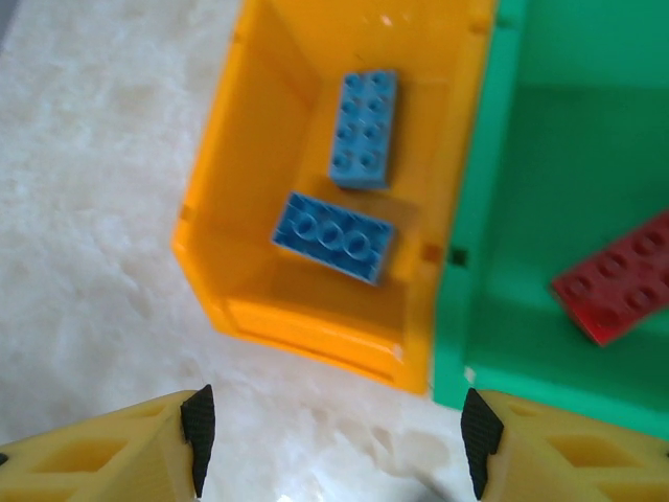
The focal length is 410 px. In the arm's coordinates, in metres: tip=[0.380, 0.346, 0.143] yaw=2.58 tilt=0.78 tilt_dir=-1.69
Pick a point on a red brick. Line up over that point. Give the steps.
Red brick: at (617, 283)
Going straight down, the gripper lands at: (417, 385)
Offset right in the image ≈ 0.081 m
Offset up in the image ≈ 0.040 m
Image right, in the arm's axes = (cos(yaw), sin(yaw)) = (cos(2.58), sin(2.58)) = (-0.846, 0.533)
Image up, in the arm's axes = (-sin(yaw), cos(yaw)) = (-0.533, -0.846)
Move = offset right × image right + offset up × image up = 0.081 × (-0.846, 0.533) + 0.040 × (-0.533, -0.846) = (-0.090, 0.009) m
Goal = tip + move = (0.380, 0.346) + (-0.090, 0.009) = (0.290, 0.355) m
Distance to move = √((-0.090)² + 0.009²) = 0.090 m
Lined up before the move (within 0.02 m)? 0.090 ≥ 0.02, so no
